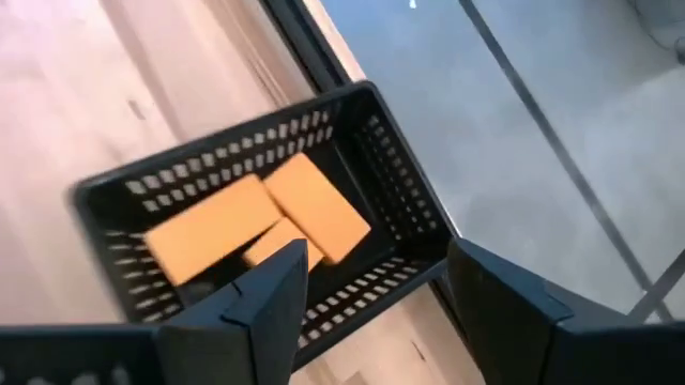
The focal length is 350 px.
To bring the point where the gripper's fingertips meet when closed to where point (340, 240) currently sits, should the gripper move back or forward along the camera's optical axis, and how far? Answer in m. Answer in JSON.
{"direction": "forward", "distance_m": 0.084}

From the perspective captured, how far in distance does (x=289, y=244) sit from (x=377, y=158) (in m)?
0.13

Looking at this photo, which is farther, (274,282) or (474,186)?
(474,186)

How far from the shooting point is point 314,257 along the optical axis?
0.19 meters

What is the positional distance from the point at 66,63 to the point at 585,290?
1605mm

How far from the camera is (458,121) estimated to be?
1311 mm

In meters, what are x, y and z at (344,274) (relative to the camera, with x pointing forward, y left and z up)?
(0.221, 0.004, -0.051)

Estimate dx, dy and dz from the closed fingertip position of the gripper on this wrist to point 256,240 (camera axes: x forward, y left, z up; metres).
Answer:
(0.083, 0.062, -0.007)

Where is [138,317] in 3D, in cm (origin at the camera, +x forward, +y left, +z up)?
(13.9, 8.6, -5.0)

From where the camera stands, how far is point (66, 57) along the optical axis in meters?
0.20

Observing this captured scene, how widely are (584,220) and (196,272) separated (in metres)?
1.60

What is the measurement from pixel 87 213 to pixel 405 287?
0.491ft

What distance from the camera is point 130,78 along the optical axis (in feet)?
0.69

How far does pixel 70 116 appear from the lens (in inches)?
7.65

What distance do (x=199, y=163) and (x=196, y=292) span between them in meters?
0.07

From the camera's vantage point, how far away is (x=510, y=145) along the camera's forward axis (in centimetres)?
136.4

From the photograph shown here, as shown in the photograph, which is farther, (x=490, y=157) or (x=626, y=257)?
(x=626, y=257)

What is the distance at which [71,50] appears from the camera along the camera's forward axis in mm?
203

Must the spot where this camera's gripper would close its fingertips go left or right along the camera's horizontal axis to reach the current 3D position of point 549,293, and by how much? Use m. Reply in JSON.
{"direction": "right", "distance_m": 0.029}

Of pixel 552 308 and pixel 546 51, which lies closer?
pixel 552 308

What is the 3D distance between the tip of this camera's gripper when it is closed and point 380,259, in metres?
0.12

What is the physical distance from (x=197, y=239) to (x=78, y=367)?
139 mm

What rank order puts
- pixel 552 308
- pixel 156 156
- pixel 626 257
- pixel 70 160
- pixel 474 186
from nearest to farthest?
1. pixel 552 308
2. pixel 156 156
3. pixel 70 160
4. pixel 474 186
5. pixel 626 257

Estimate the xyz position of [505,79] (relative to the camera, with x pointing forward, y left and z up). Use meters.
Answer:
(1.449, -0.651, 0.480)

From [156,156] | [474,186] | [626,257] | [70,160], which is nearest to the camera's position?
[156,156]

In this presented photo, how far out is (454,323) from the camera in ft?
0.78

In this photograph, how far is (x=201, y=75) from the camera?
0.23 m
